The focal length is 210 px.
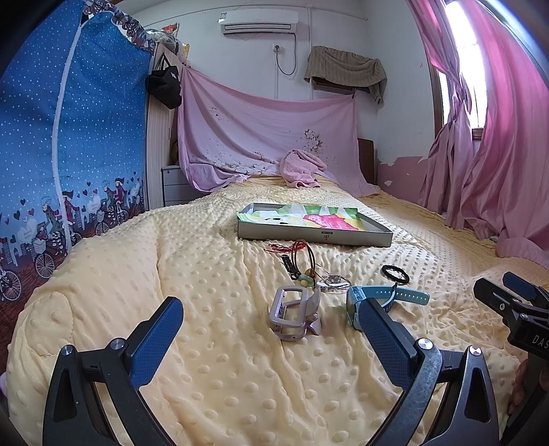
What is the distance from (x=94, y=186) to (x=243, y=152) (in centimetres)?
116.5

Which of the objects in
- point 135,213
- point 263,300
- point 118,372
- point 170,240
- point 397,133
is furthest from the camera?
point 397,133

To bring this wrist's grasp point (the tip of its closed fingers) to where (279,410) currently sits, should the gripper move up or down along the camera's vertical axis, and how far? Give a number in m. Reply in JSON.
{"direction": "down", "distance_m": 0.099}

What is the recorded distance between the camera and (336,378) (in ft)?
0.506

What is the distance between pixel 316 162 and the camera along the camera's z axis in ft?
4.953

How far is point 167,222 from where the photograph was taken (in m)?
0.450

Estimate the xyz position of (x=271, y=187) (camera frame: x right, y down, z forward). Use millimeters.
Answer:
(3, -333, 1325)

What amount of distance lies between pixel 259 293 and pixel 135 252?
163mm

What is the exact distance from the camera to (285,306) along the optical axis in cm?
24.1

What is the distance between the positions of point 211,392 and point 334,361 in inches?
4.60

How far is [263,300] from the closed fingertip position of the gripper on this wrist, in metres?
0.128

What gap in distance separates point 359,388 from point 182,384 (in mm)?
155

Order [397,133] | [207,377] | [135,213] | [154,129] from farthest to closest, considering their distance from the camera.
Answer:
[397,133] → [154,129] → [135,213] → [207,377]

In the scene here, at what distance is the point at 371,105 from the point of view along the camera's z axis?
1.682 meters

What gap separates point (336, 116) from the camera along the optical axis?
68.03 inches

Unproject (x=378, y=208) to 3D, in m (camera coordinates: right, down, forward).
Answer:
(0.647, -0.185, 1.158)

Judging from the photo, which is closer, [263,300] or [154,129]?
[263,300]

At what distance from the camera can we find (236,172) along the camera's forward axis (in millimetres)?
1484

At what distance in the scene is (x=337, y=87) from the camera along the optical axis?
1629 mm

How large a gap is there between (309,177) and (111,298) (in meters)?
1.356

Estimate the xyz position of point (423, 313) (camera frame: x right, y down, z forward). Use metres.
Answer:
(0.208, 0.101, 0.222)

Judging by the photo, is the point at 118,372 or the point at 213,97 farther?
the point at 213,97

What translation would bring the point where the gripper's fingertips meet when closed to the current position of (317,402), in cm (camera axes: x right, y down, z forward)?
(3.8, 9.8, 0.1)

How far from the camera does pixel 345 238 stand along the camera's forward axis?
1.379 feet

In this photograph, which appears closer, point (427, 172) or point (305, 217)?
point (305, 217)

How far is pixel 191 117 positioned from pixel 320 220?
61.47 inches

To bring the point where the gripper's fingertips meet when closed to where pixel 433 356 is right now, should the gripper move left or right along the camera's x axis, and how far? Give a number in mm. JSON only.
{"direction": "right", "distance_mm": 59}
